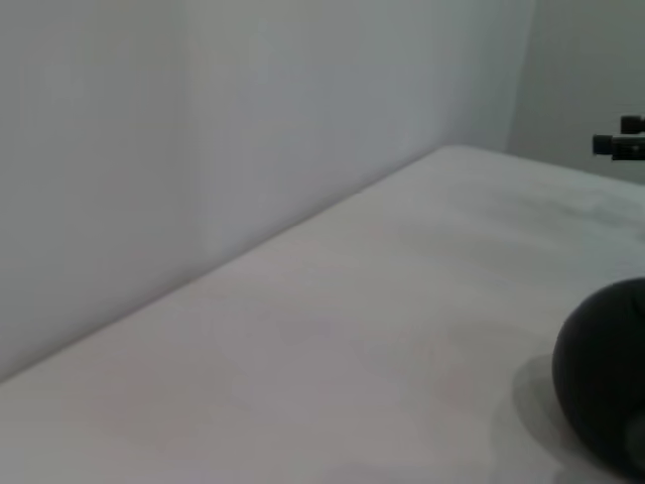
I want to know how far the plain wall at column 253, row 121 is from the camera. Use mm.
467 mm
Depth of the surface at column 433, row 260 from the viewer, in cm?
50.2 cm
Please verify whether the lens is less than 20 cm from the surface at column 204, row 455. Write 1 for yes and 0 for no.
0
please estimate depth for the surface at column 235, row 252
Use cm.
50.0 cm
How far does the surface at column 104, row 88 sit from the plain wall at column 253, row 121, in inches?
5.4 in
